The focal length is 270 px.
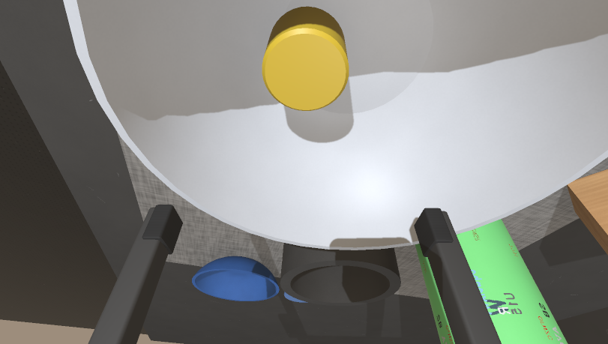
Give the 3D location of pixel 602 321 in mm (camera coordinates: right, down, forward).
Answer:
(480, 241, 441)

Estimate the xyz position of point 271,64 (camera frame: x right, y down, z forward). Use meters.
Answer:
(-0.012, -0.040, 0.102)

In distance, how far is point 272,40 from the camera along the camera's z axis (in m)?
0.098

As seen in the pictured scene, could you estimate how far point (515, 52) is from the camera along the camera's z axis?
106mm

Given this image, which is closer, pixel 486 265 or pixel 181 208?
pixel 486 265

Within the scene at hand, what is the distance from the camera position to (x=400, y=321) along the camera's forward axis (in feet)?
1.433

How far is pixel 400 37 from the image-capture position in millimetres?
118

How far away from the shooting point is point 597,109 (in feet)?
0.299

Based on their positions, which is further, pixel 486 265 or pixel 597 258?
pixel 597 258

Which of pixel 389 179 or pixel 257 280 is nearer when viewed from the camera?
pixel 389 179

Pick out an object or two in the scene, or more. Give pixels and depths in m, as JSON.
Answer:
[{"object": "cylinder", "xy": [306, 60], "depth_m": 0.100}, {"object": "bowl", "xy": [399, 124], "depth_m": 0.147}]

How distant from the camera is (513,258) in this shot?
0.165 m

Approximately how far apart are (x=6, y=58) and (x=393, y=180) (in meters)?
0.206

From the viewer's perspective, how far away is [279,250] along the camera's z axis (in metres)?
0.274

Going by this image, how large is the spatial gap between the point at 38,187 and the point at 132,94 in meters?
1.839

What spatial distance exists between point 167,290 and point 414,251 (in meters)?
0.322

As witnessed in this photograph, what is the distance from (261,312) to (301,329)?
110 millimetres

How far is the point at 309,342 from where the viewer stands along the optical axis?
568mm
